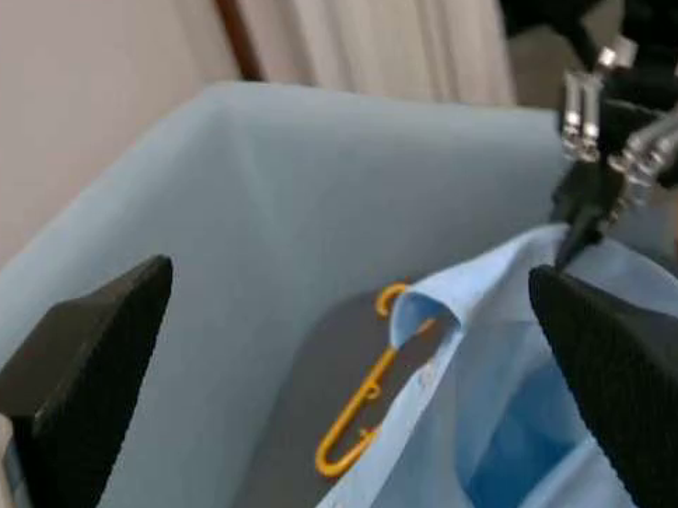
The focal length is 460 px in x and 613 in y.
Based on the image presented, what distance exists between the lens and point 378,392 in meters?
0.65

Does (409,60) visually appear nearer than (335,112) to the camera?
No

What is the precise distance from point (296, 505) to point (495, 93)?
3.166 feet

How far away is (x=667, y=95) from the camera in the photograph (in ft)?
1.11

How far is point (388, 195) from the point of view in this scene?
0.71 meters

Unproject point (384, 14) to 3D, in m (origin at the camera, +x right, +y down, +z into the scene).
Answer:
(0.110, -0.446, 1.162)

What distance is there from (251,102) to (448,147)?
0.31m

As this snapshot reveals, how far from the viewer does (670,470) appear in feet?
0.26

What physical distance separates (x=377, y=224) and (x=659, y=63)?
428 mm

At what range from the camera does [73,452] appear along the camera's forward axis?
7.6 centimetres

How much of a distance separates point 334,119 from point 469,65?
2.090 feet

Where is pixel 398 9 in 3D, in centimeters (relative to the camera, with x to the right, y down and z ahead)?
(14.4, -45.1, 115.1)

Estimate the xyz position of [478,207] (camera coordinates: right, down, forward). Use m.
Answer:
(0.198, -0.049, 0.671)

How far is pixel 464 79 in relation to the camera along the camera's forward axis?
1210mm

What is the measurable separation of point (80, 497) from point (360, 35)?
120.6 centimetres

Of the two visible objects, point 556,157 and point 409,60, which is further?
point 409,60

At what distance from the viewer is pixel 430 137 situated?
65.9 cm

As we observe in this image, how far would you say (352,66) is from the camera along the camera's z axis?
1231 mm

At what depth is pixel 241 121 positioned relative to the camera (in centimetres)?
75.2

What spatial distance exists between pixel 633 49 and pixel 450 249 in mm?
371
